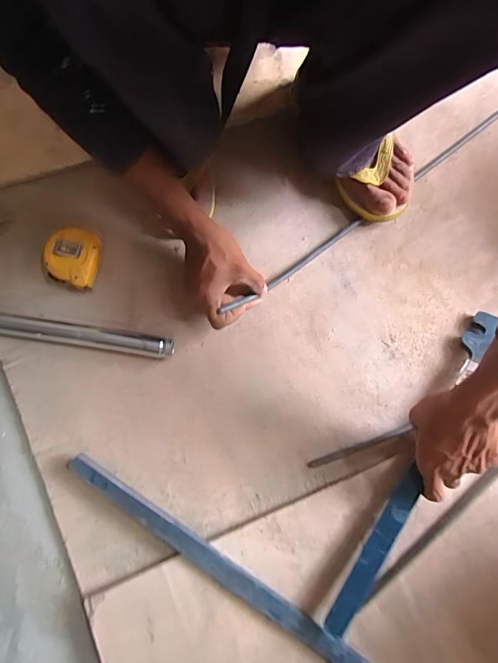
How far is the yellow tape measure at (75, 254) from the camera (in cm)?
47.9
